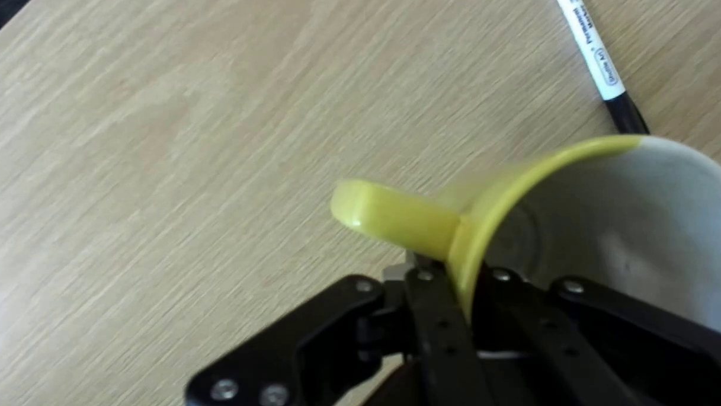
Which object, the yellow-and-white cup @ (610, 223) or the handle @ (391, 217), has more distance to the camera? The yellow-and-white cup.
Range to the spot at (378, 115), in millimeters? 256 millimeters.
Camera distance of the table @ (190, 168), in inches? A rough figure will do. 10 inches.
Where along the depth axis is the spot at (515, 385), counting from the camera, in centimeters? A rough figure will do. 9 centimeters.
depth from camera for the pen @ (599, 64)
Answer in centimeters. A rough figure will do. 26 centimeters.
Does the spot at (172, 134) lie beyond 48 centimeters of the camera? No.
